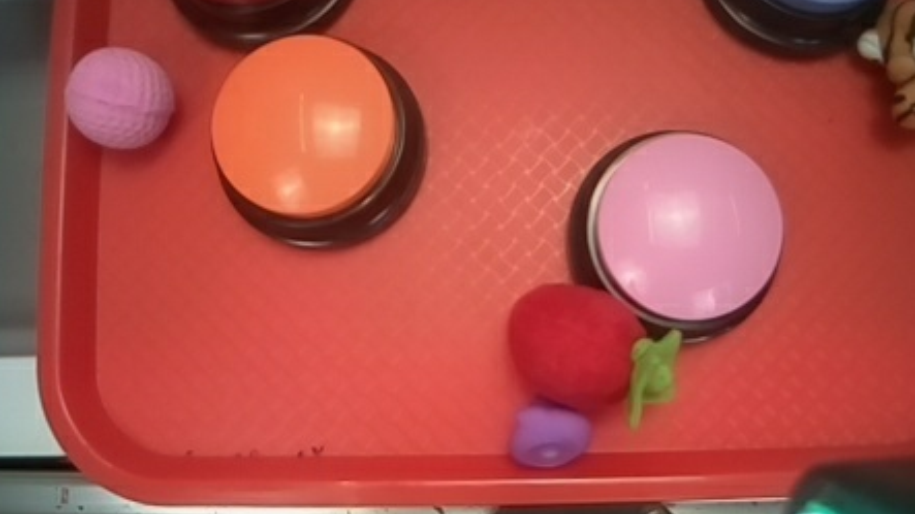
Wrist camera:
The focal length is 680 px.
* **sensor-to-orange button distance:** 25 cm
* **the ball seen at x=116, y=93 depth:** 25 cm
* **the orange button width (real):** 7 cm
